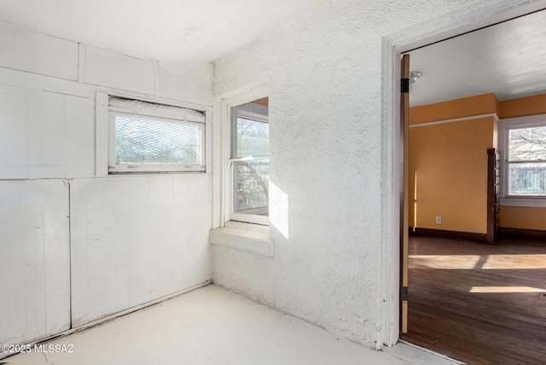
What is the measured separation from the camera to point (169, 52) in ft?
7.95

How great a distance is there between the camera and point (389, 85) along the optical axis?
1.77 metres

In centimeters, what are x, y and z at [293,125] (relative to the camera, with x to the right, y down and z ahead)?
(17, -46, 224)

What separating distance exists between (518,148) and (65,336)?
723cm

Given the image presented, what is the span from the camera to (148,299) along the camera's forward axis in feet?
8.23

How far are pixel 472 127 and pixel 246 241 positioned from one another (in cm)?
471

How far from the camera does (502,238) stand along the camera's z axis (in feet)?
16.8

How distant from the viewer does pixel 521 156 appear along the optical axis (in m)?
5.26

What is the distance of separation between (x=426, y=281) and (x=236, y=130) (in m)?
2.68

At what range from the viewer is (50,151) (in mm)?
1985

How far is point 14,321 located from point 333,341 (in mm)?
2133

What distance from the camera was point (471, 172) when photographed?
16.1ft

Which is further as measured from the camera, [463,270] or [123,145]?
[463,270]

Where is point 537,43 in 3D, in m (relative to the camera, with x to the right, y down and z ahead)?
(2.76, -1.45, 2.89)

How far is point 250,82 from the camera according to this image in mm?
2594

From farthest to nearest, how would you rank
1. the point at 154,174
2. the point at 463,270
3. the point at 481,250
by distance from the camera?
the point at 481,250 → the point at 463,270 → the point at 154,174

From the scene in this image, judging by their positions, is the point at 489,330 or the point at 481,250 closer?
the point at 489,330

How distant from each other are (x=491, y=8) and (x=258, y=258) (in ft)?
7.55

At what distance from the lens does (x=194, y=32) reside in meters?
2.17

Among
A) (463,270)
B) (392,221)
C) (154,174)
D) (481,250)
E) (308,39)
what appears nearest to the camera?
(392,221)

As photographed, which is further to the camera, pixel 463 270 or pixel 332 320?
pixel 463 270

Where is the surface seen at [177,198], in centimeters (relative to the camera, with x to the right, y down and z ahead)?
(-94, 16, 271)

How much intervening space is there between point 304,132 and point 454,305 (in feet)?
6.77
